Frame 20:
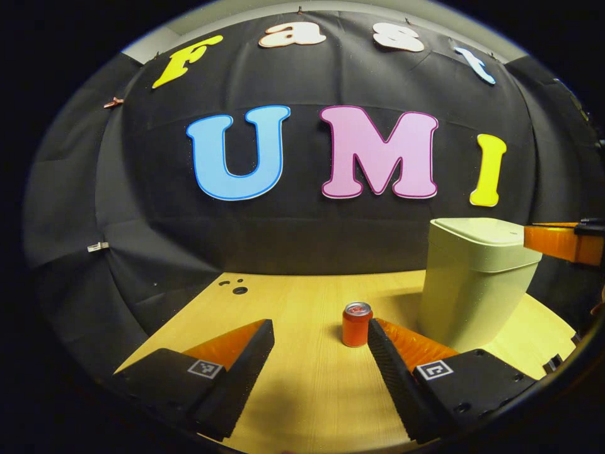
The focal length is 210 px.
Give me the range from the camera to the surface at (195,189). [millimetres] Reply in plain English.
605mm.
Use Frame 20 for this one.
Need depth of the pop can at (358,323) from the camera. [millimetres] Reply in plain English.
The pop can at (358,323) sits about 339mm away.
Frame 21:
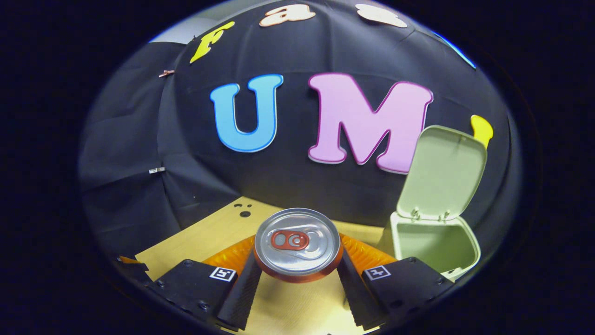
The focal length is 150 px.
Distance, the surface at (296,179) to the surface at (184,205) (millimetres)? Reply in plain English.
I get 724mm.
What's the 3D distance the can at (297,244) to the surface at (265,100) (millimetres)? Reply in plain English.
Close to 459mm.
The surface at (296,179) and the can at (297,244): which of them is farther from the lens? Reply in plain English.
I think the surface at (296,179).
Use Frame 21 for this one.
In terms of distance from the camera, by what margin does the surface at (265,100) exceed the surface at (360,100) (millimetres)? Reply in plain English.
Close to 88mm.
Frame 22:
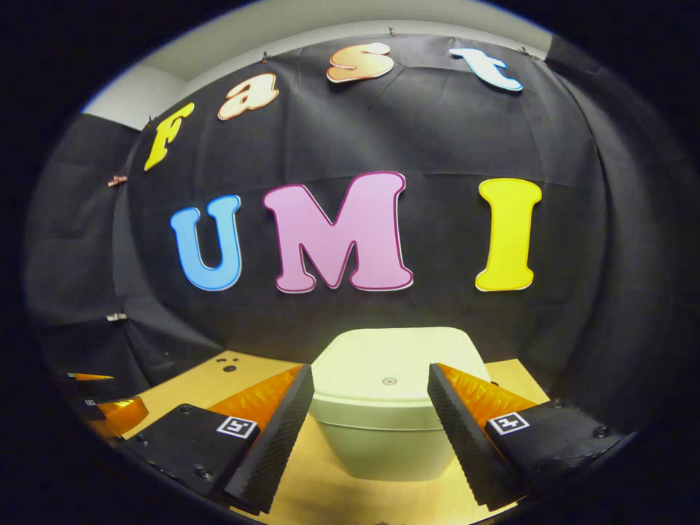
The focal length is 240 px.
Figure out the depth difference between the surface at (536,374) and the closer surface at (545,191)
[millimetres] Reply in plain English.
Depth difference is 110mm.
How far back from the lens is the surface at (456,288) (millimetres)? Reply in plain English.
Somewhere near 502mm.
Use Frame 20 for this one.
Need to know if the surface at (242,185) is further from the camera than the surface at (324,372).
Yes.
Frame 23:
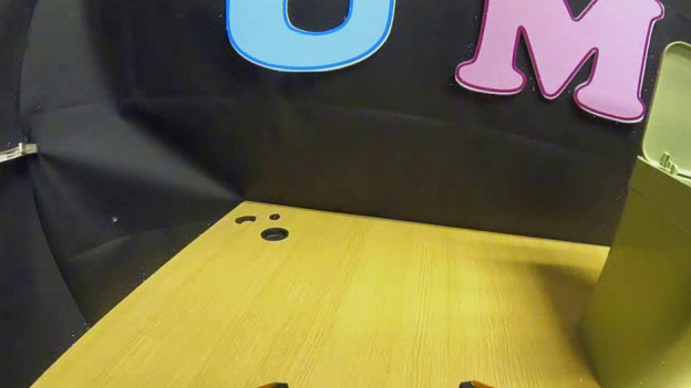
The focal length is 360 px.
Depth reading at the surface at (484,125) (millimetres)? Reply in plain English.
Estimated at 577mm.
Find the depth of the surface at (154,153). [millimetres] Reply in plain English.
Close to 723mm.
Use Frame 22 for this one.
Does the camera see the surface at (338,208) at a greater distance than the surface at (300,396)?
Yes.
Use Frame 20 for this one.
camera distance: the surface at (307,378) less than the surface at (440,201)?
Yes.
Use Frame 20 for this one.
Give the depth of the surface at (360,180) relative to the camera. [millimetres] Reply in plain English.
It's about 551mm away.
